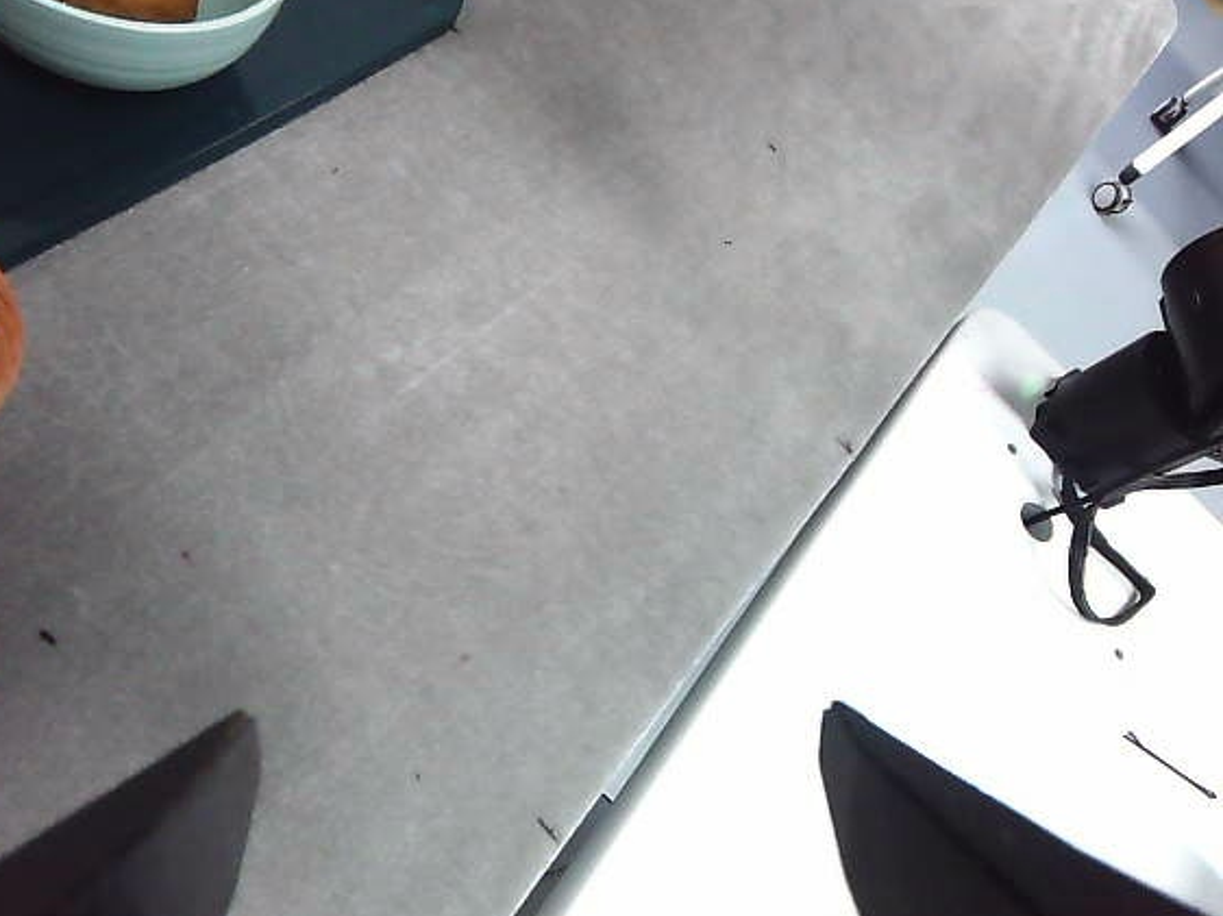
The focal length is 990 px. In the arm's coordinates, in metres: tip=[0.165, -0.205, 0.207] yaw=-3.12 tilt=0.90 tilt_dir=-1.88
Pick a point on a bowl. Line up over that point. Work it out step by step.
Bowl: at (114, 59)
Going straight down, the gripper lands at: (303, 891)
Gap right in the picture ≈ -0.090 m
Gap up in the picture ≈ 0.231 m
Picture right, in the arm's axes = (cos(yaw), sin(yaw)) = (cos(-3.12), sin(-3.12)) = (-1.000, -0.022)
Picture up, in the arm's axes = (-sin(yaw), cos(yaw)) = (0.022, -1.000)
Move = gap right × picture right + gap up × picture up = -0.090 × (-1.000, -0.022) + 0.231 × (0.022, -1.000) = (0.095, -0.229) m
Goal = tip + move = (0.165, -0.205) + (0.095, -0.229) = (0.260, -0.434) m
Distance to move = √(0.095² + (-0.229)²) = 0.248 m
Lined up to begin with (within 0.02 m)? 0.248 ≥ 0.02, so no
